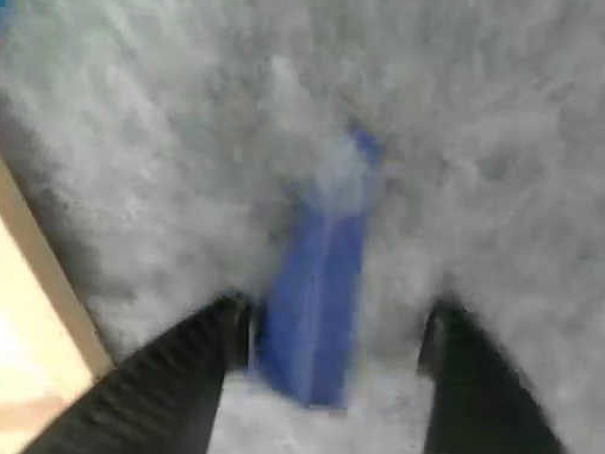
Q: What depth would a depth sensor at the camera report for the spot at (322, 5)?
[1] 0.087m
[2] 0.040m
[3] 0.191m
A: 1
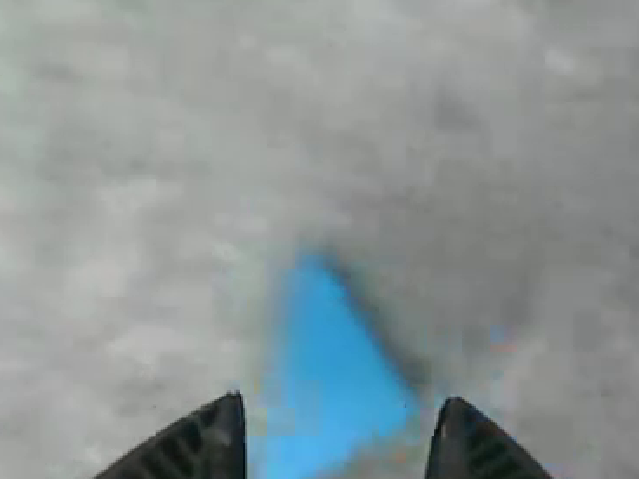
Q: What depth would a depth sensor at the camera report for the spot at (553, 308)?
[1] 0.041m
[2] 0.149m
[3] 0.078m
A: 2
